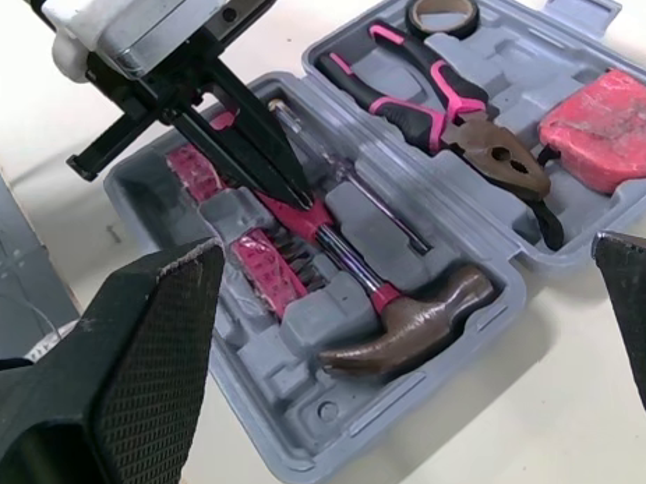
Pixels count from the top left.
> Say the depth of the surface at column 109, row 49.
That's 16.1cm.
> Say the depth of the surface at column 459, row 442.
That's 20.6cm.
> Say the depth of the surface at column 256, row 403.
That's 22.1cm.
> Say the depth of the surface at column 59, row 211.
That's 32.2cm.
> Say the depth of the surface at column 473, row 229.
That's 23.4cm.
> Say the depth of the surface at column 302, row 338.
That's 22.4cm.
